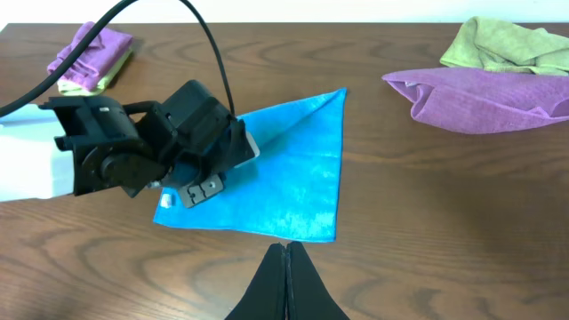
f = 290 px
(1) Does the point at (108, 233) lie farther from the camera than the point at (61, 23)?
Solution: no
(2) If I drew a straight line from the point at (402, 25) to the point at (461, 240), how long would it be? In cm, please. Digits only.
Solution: 45
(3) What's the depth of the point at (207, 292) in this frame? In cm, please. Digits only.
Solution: 43
